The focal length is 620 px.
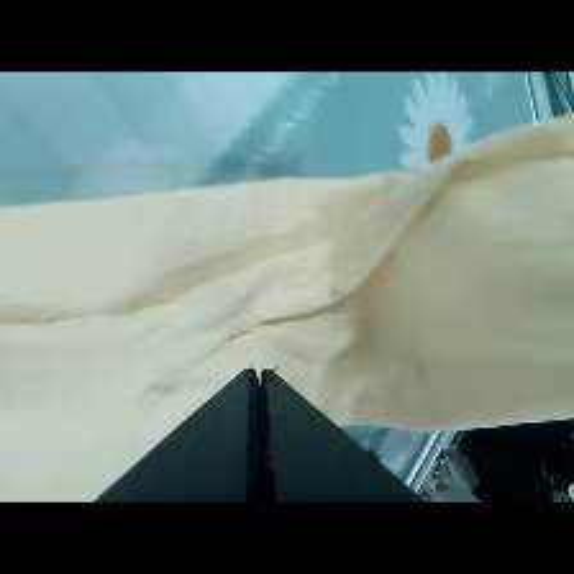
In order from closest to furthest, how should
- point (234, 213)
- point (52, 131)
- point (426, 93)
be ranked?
point (52, 131)
point (234, 213)
point (426, 93)

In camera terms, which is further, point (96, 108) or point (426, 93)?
point (426, 93)

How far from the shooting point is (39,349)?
28.8cm

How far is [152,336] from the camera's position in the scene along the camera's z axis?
0.331 m

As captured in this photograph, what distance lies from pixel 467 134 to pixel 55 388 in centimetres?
41.3

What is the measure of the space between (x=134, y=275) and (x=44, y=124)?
0.279 feet

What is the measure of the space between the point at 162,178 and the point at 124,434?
0.450ft

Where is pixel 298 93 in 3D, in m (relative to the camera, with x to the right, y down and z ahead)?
(0.020, -0.129, 0.390)

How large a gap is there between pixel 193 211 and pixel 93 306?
0.255 feet

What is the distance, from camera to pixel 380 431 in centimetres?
51.0

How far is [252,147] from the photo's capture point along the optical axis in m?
0.368

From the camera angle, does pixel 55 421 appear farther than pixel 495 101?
No

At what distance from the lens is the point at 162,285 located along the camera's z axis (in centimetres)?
33.1

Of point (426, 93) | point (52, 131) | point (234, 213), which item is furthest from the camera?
point (426, 93)

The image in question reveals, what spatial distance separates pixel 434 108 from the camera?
498 mm

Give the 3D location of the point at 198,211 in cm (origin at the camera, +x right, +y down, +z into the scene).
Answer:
(-3.8, -4.8, 34.3)

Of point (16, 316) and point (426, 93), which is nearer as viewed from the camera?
point (16, 316)

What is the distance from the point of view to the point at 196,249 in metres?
0.343

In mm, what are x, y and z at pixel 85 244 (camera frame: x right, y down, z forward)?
(-88, -25, 297)

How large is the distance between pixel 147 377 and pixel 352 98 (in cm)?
24.0

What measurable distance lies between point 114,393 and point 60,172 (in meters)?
0.114

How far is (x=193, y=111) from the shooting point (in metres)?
0.332

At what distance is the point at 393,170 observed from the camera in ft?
1.550
